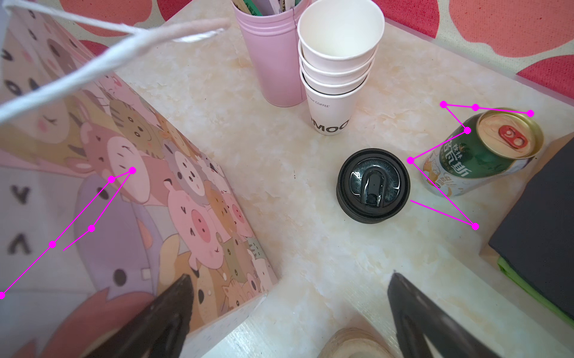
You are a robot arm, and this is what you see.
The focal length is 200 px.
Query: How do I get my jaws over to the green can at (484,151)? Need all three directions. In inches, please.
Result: Right: 7.6 in, up: 0.6 in, forward: 4.7 in
